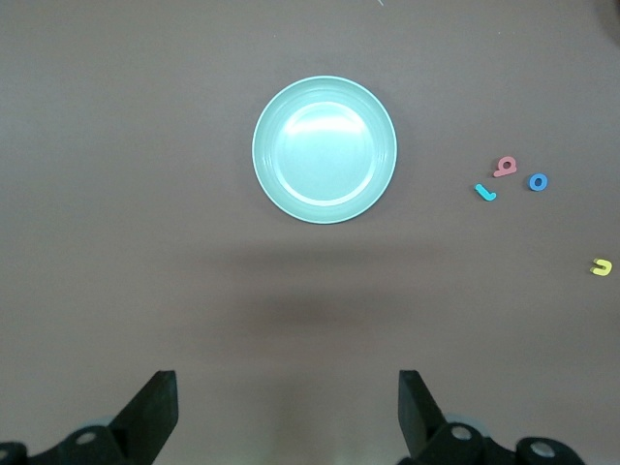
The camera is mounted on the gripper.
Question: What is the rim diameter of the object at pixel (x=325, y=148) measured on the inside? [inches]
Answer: ~7.3 inches.

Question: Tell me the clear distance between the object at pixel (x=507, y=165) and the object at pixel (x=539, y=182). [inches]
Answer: ~1.0 inches.

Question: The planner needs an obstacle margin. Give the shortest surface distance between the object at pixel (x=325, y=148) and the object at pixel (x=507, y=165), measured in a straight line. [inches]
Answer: ~5.7 inches.

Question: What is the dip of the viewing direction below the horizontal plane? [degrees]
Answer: ~80°.

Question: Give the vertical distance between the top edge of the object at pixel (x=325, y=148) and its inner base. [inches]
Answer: ~0.7 inches.

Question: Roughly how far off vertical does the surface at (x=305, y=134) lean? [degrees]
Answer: ~89°.

